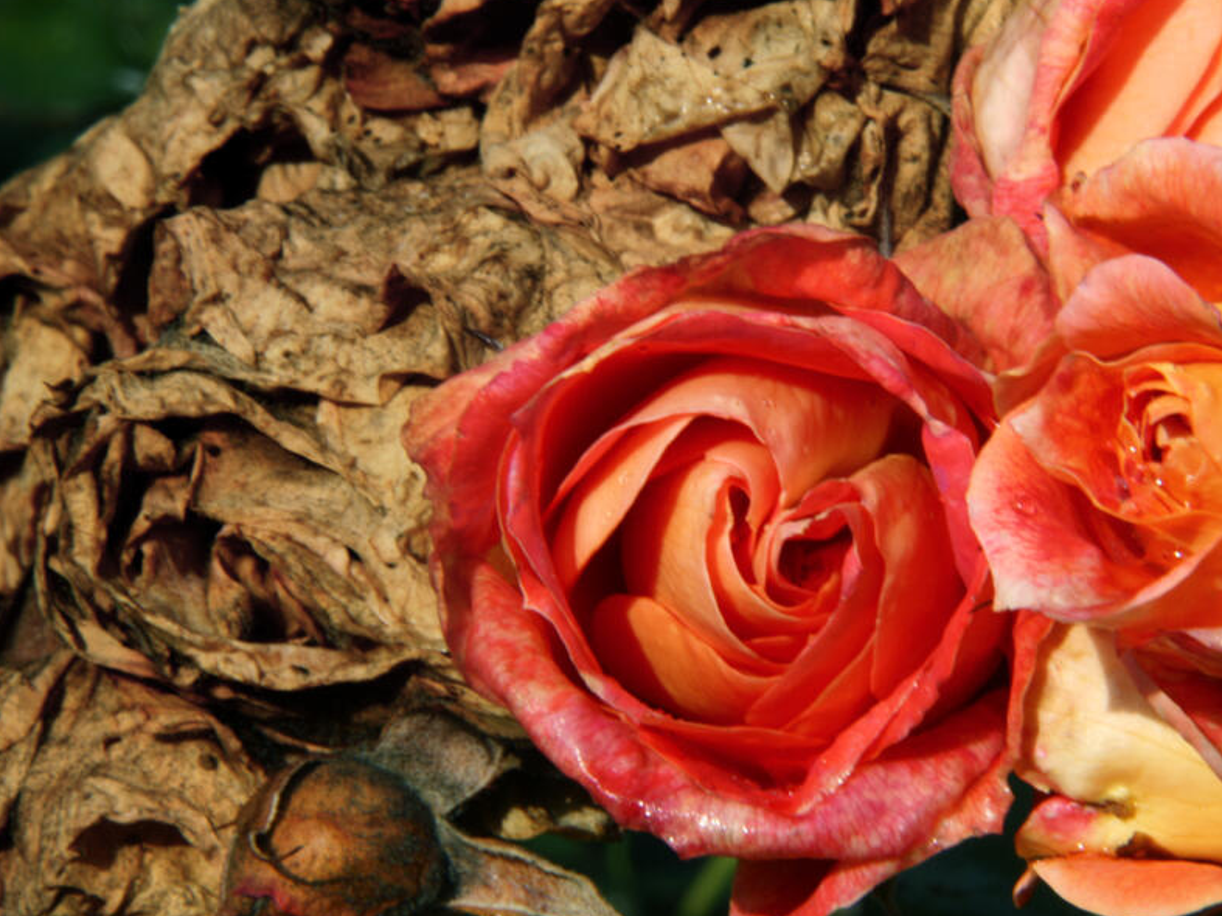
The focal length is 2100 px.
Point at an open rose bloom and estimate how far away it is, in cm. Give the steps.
Location: (736, 562)
Opposite edges: (621, 281), (865, 887)
Apparent size = √((865 − 621)² + (887 − 281)²) = 653 px
Actual size ≈ 6.6 cm
Depth = focal length × actual size ÷ apparent size = 2100 × 6.6 ÷ 653 = 21.2 cm
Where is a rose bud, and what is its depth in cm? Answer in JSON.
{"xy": [390, 856], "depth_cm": 23.0}
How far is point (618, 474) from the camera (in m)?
0.212
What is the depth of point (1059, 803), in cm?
21.8
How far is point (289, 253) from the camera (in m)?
0.242
